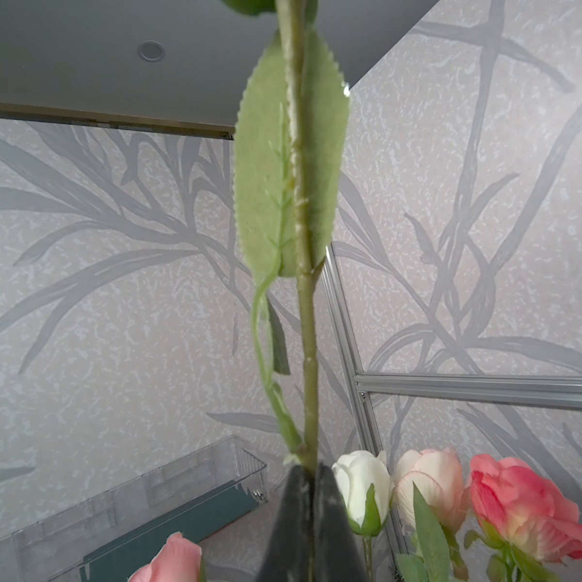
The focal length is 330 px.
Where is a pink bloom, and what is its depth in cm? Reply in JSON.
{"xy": [517, 500], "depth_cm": 22.6}
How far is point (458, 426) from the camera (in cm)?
59.8
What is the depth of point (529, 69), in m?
0.426
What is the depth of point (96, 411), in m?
0.491
